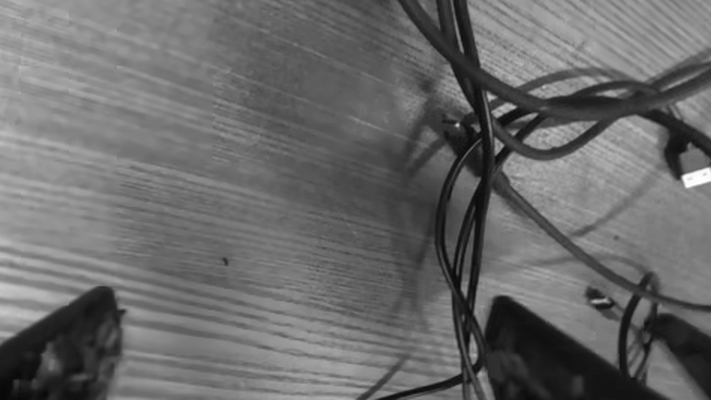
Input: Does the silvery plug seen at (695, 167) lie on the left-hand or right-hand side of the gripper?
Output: Right
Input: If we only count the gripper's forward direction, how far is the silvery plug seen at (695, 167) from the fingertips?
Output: ~0.128 m
